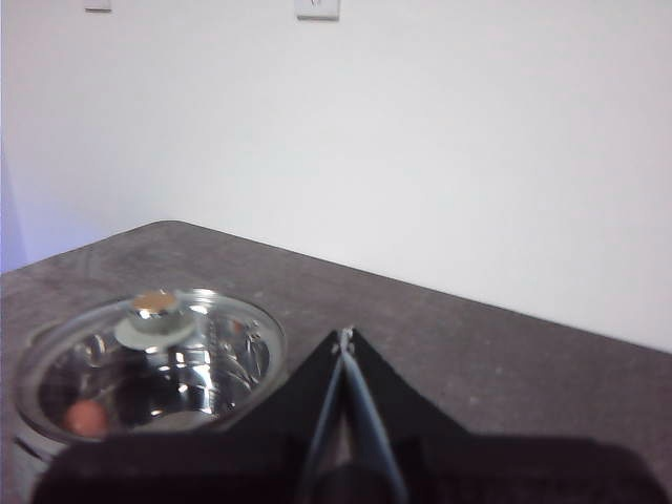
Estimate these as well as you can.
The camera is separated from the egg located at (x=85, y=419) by 0.447 m.
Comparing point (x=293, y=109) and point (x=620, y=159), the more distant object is point (x=293, y=109).
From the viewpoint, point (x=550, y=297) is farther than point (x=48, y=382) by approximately 0.370 m.
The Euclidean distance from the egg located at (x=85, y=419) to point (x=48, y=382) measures 0.048 m.
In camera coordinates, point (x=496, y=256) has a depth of 0.831 m.
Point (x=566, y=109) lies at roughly 0.701 m from the camera.
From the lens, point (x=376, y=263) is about 0.948 m away.
